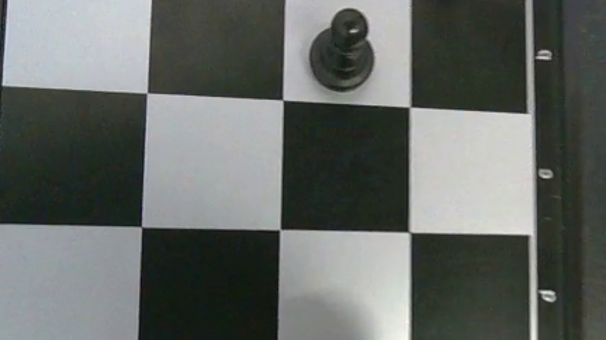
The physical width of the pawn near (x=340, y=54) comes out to 1.5 centimetres.
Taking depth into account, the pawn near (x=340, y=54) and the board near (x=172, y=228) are 5.6 centimetres apart.
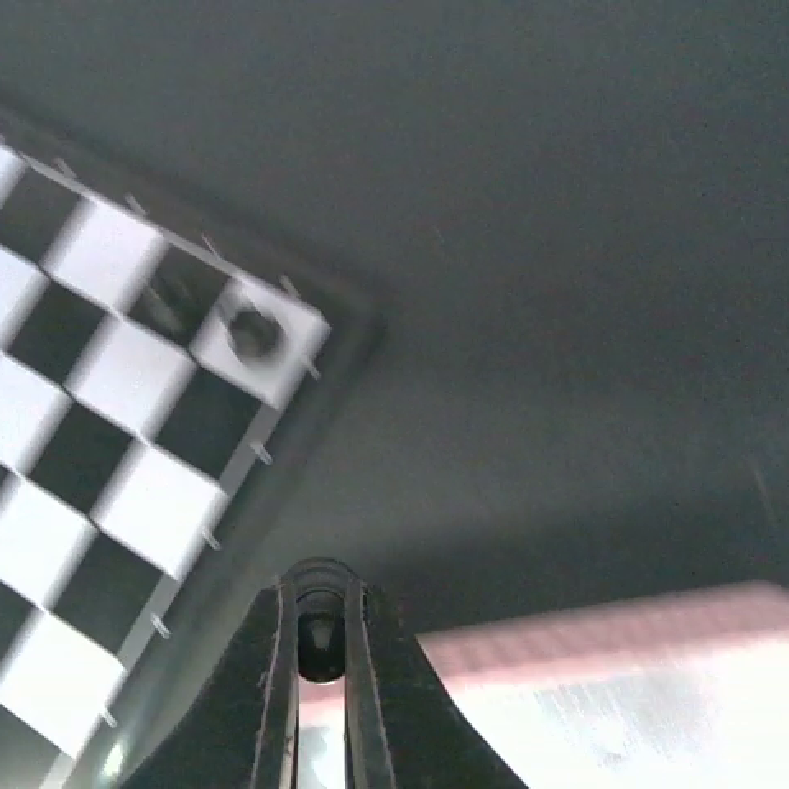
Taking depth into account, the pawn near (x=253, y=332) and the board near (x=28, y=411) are 8.2 centimetres apart.
